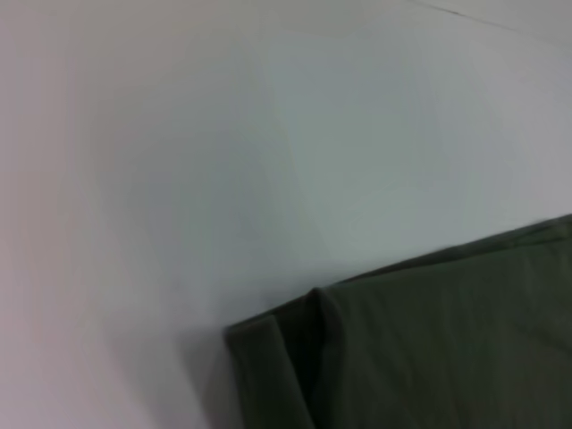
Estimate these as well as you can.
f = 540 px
The image puts pixel (267, 150) at a depth of 289 millimeters.
The camera is separated from pixel (512, 357) by 282 millimeters.
Measured point to point, pixel (372, 352) and pixel (512, 357) are 95 millimeters apart.
From the look of it, pixel (372, 352) is 233 millimeters from the camera.
In camera coordinates, pixel (312, 277) has a depth of 259 millimeters.
Depth-wise, of pixel (507, 337) and pixel (69, 71), the nearer is pixel (69, 71).
